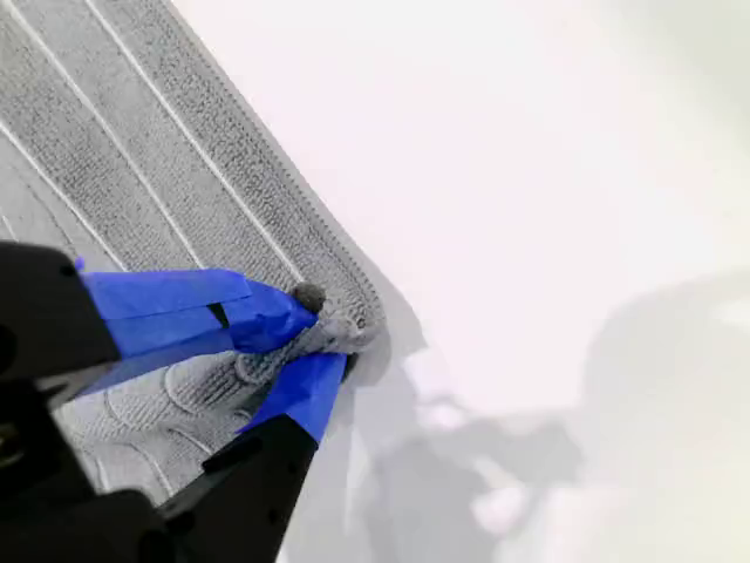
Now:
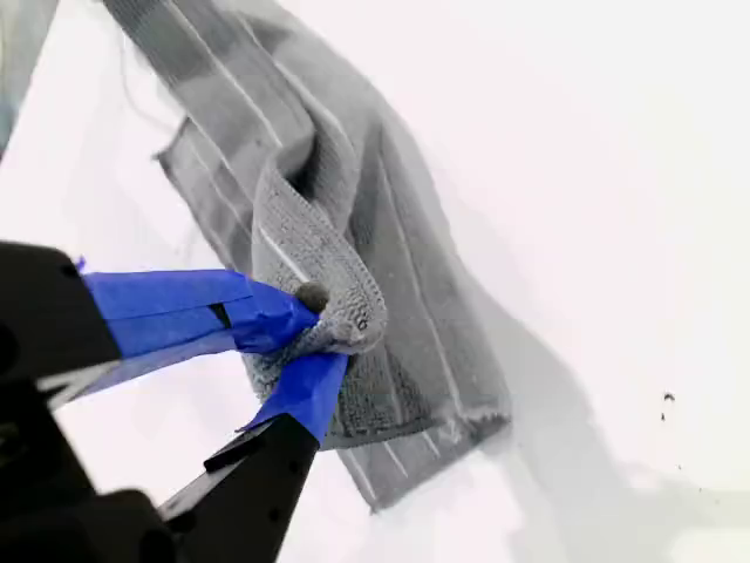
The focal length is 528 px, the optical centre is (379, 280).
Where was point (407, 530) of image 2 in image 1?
out of view
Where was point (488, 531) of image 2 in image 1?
out of view
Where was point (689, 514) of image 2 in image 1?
out of view
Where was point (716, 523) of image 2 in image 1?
out of view
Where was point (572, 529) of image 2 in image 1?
out of view
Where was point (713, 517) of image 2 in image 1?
out of view
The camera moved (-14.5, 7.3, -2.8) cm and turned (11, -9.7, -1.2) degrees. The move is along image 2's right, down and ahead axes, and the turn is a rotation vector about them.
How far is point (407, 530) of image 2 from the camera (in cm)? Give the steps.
Match in image 1: out of view, so can't triangulate
Depth ≈ 28.6 cm
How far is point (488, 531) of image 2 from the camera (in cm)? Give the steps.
Match in image 1: out of view, so can't triangulate
Depth ≈ 25.6 cm
